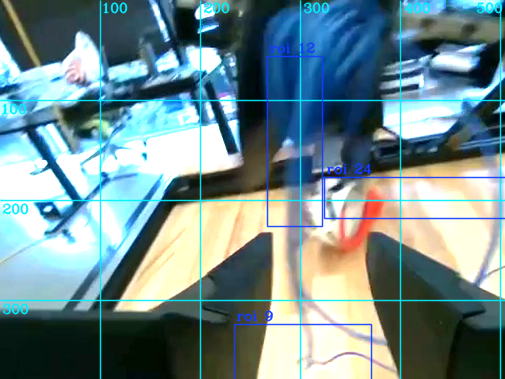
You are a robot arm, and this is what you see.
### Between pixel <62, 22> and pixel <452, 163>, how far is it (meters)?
Around 3.261 m.

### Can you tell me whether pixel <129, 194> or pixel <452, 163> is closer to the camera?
Pixel <452, 163>.

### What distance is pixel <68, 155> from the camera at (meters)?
Around 3.196 m.

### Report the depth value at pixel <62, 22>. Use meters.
Around 2.872 m.

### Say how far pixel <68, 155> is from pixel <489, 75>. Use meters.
Around 3.518 m.

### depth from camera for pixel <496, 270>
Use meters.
Around 0.344 m.

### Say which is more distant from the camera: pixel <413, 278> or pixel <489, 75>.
Pixel <489, 75>.

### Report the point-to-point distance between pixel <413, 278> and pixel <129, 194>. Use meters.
Around 2.848 m.

